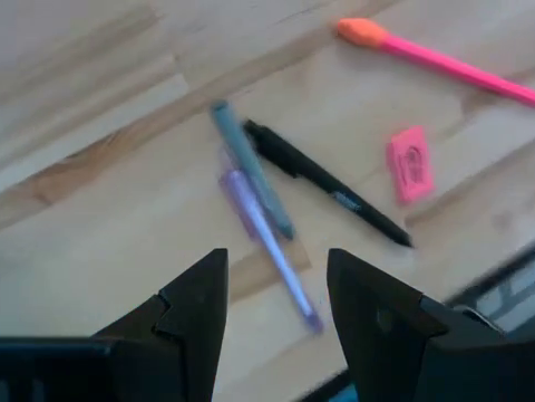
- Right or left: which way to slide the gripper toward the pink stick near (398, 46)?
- right
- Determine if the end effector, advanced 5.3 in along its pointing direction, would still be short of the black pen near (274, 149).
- nope
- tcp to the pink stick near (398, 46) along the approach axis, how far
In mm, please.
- about 107 mm
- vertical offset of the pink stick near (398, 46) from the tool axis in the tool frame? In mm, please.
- 69 mm up
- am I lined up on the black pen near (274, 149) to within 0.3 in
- nope
